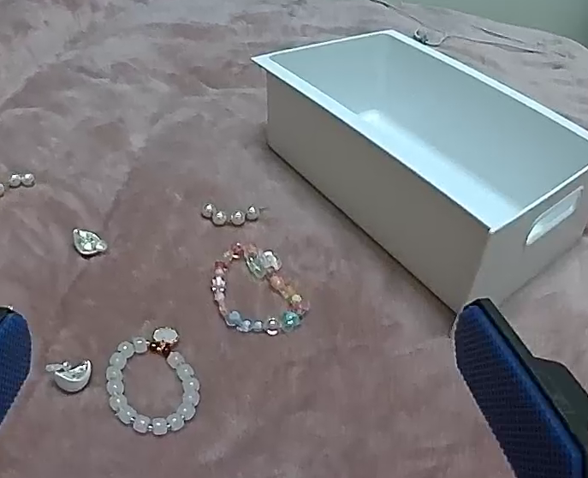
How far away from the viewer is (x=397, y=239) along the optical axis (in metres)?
0.403

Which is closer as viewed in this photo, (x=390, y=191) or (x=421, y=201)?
(x=421, y=201)

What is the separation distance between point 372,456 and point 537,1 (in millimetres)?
1599

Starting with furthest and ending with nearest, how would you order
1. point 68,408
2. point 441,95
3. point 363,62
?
point 363,62
point 441,95
point 68,408

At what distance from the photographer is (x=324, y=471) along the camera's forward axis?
0.286m

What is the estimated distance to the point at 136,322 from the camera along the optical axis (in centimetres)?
34.5

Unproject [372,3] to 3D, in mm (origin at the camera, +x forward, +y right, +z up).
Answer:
(901, 154, 429)

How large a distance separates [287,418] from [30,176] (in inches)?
11.45

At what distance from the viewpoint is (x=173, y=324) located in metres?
0.351

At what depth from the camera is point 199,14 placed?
0.796 meters

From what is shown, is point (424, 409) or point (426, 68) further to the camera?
point (426, 68)

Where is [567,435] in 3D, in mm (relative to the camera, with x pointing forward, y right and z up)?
(74, 45, -33)

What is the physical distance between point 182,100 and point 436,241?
352mm

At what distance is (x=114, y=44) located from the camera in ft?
2.109

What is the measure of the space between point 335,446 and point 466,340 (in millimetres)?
212

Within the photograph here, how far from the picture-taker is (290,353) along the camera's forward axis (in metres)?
0.346

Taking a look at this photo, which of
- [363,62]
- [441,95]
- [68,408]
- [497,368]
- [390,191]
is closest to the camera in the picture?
[497,368]

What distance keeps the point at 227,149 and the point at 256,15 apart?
0.407 meters

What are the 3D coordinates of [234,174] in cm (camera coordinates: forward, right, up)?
(47.8, -5.4, 5.9)

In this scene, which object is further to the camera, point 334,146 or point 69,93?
point 69,93

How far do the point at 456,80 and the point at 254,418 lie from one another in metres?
0.366

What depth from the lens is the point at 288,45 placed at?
712mm

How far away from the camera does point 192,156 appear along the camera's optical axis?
1.613ft
